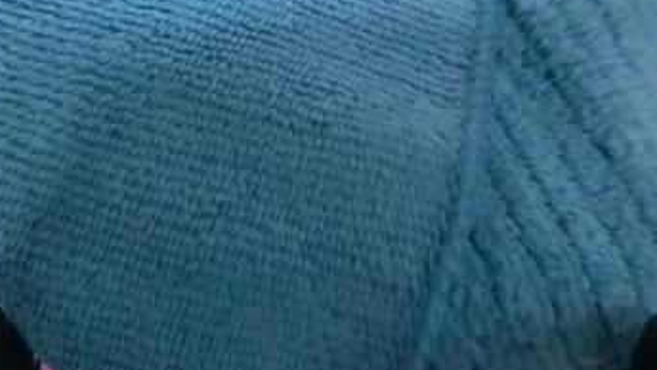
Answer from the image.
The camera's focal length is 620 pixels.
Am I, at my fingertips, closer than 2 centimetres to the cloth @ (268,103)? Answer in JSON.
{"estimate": false}
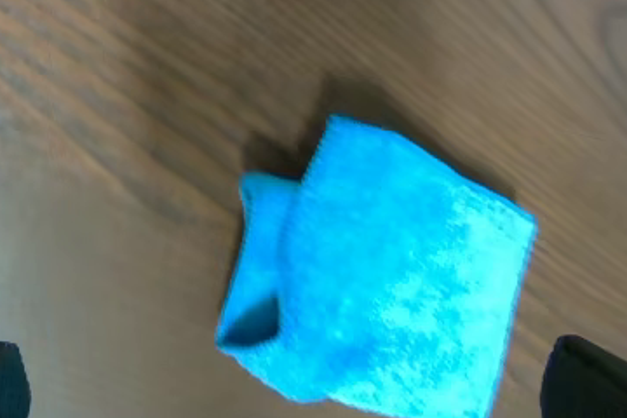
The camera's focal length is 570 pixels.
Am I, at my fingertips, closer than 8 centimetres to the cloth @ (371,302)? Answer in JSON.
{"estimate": false}
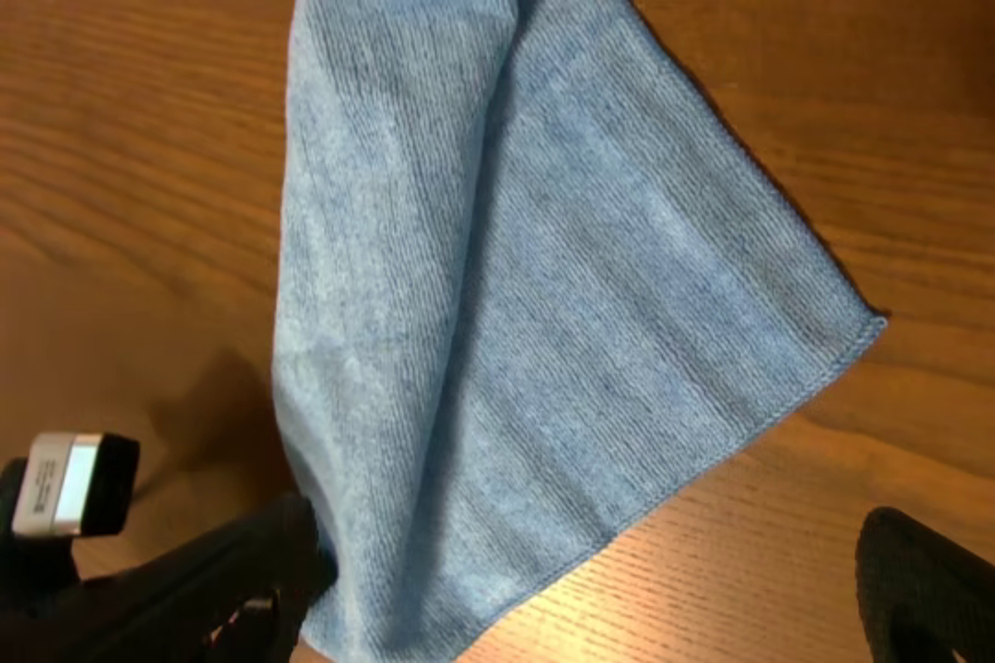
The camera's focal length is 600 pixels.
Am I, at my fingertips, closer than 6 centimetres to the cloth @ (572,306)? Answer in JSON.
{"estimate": false}
